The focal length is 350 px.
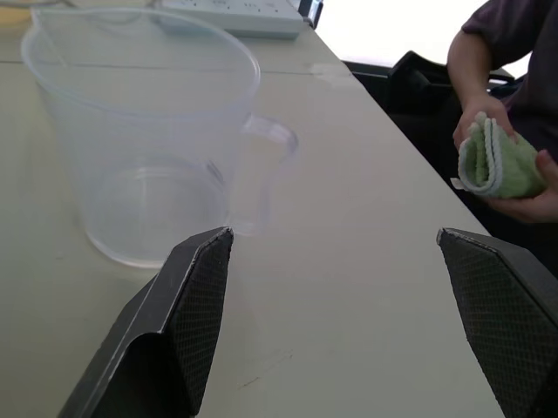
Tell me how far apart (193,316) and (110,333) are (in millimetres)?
15

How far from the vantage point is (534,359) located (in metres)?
0.06

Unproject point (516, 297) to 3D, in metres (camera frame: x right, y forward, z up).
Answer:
(0.046, 0.065, -0.017)

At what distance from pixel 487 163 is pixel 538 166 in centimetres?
5.7

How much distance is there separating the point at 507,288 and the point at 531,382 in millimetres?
17

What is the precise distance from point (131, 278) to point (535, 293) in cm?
17.2

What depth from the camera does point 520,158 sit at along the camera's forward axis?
1.304 feet

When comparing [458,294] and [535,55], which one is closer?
[458,294]

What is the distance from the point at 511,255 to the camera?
72 millimetres

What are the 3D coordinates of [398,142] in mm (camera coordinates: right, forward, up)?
(137, 391, 77)

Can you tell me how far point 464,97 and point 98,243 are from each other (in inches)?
26.36

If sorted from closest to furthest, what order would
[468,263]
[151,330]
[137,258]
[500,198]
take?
[151,330] < [468,263] < [137,258] < [500,198]

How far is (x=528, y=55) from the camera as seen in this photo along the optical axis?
685mm

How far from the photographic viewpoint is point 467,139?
0.41 m

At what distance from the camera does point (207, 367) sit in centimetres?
7.4

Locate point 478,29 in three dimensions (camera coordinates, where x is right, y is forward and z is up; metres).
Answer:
(0.405, 0.688, 0.366)

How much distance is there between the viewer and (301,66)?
43.1cm

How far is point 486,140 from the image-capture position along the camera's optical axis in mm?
394

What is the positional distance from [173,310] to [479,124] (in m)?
0.45

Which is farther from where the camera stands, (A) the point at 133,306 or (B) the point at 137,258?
(B) the point at 137,258

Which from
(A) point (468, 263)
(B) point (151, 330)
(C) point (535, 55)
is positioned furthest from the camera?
(C) point (535, 55)

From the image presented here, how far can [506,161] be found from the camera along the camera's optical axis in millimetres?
393

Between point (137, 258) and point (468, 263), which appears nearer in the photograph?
point (468, 263)
